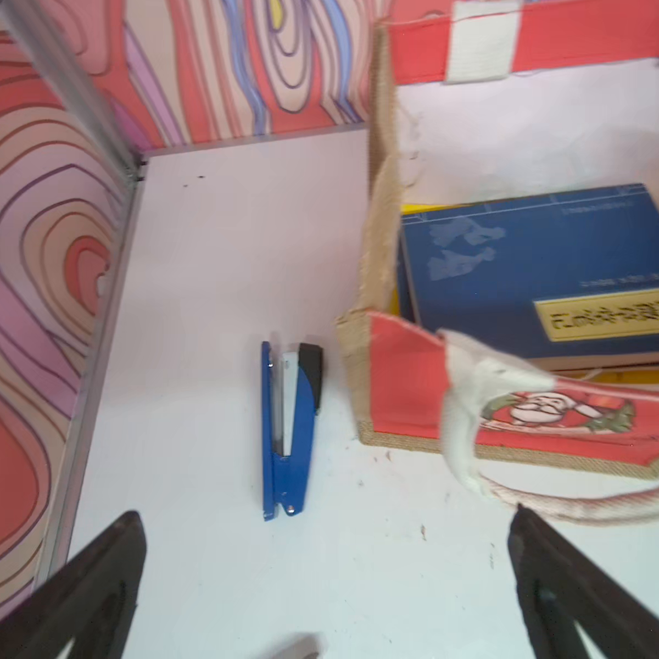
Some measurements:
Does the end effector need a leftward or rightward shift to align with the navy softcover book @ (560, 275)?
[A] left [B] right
[B] right
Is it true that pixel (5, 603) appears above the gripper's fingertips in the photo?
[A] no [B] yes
[A] no
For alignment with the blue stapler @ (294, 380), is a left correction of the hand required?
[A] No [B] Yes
[B] Yes
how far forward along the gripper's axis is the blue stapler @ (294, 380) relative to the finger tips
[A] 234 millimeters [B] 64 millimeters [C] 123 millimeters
[A] 234 millimeters
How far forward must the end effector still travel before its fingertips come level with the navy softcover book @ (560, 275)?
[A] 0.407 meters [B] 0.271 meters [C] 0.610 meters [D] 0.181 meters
[D] 0.181 meters
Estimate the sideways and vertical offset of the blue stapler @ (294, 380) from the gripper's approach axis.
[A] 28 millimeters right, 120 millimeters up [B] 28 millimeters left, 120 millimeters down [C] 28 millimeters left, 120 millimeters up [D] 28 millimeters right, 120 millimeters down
[B] 28 millimeters left, 120 millimeters down
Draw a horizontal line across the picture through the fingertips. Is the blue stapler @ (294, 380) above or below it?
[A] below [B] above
[B] above
